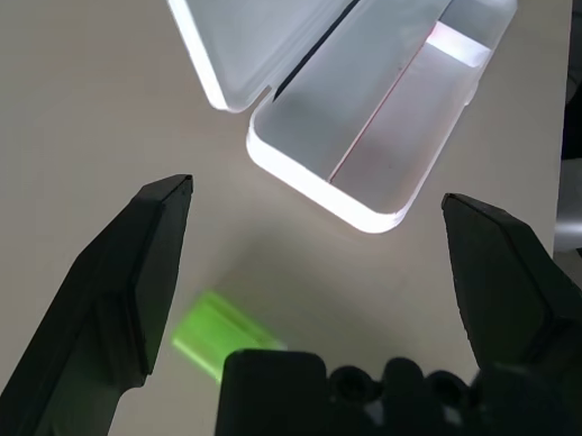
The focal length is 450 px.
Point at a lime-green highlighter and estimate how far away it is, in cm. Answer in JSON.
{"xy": [214, 329], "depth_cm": 16.7}
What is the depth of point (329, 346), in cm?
18.2
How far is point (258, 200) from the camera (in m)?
0.208
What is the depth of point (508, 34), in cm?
28.8
